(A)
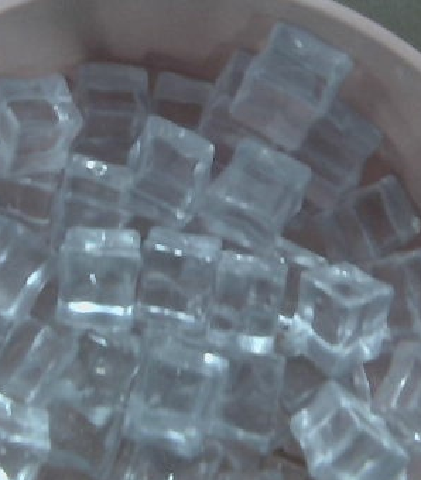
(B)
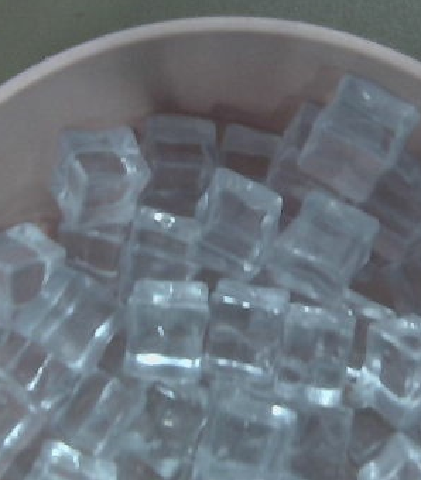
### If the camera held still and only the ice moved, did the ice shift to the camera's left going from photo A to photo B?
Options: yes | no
no

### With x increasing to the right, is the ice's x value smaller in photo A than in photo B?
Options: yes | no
yes

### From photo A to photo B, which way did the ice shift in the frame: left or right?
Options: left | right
right

